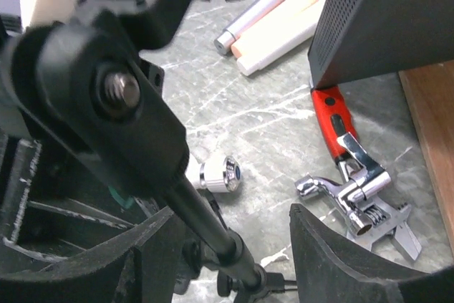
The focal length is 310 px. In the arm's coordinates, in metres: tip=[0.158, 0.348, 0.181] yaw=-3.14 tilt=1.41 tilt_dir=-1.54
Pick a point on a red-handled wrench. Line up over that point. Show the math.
Red-handled wrench: at (331, 116)
Going straight down, the gripper lands at: (272, 280)
Error right in the image ≈ 0.075 m
Error up in the image ≈ 0.175 m
Image right, in the arm's axes = (cos(yaw), sin(yaw)) = (cos(-3.14), sin(-3.14)) = (-1.000, -0.002)
Image up, in the arm's axes = (-sin(yaw), cos(yaw)) = (0.002, -1.000)
Move = error right × image right + error up × image up = 0.075 × (-1.000, -0.002) + 0.175 × (0.002, -1.000) = (-0.075, -0.175) m
New position = tip + move = (0.158, 0.348) + (-0.075, -0.175) = (0.083, 0.173) m
Length of the move = √((-0.075)² + (-0.175)²) = 0.190 m
Lined up before the move (within 0.02 m)? 0.190 ≥ 0.02, so no
